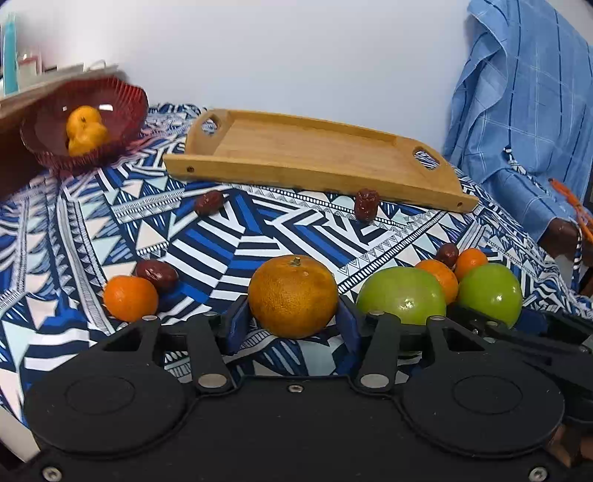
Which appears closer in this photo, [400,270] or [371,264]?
[400,270]

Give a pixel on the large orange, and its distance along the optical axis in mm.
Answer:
(293, 295), 132 mm

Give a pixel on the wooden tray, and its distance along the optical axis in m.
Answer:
(315, 156), 0.360 m

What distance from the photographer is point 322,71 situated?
0.61m

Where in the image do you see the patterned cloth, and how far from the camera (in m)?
(237, 237), 0.223 m

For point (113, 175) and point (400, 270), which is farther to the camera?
point (113, 175)

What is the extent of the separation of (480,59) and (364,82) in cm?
33.5

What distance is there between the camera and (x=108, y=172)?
28.9 cm

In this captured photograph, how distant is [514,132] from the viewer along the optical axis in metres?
0.56

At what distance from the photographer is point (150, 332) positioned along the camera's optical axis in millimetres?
81

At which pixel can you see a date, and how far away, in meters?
(158, 274), 0.164 meters

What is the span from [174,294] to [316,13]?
68.5 centimetres

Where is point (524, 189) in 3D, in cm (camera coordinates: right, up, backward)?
(51.4, 9.8, -45.3)

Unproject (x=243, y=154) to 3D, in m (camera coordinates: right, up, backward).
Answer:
(-0.064, 0.099, -0.332)

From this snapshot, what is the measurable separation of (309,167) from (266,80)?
1.546 feet

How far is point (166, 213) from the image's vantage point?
0.771ft

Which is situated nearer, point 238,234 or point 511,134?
point 238,234

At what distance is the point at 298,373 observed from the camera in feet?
0.44

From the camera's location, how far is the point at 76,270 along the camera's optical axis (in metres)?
0.15

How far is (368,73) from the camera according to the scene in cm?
61.4

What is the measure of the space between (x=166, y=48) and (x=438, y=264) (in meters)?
0.75
